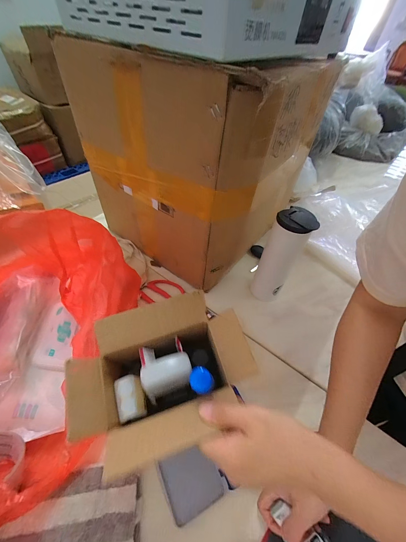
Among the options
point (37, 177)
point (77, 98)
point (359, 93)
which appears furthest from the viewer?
point (359, 93)

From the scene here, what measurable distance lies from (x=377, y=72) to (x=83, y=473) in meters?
2.242

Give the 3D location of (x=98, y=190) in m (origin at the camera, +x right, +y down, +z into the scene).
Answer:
(-0.257, -0.199, 0.552)

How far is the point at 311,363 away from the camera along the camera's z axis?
1.468 ft

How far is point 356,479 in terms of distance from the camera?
0.179 meters

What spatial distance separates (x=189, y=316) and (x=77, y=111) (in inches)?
16.91

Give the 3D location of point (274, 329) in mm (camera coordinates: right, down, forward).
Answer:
(157, 127, 489)

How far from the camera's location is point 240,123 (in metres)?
0.277

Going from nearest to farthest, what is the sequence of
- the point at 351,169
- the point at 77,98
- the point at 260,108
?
1. the point at 260,108
2. the point at 77,98
3. the point at 351,169

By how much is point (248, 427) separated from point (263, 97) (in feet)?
1.108

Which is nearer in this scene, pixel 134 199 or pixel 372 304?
pixel 372 304

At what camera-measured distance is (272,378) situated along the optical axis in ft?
1.397

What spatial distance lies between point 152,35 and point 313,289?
1.813 feet

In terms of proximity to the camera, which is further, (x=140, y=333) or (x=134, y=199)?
(x=134, y=199)

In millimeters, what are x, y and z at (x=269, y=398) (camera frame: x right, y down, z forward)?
(120, 231, 406)

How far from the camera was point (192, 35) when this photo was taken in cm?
23.0

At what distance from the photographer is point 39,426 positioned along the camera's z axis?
0.340 metres

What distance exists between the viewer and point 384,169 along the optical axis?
3.578ft

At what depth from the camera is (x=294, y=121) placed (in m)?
0.354

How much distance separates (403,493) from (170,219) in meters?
0.434

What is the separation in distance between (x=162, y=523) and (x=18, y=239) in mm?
445

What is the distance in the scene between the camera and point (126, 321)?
296 mm

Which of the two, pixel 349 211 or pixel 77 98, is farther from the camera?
pixel 349 211
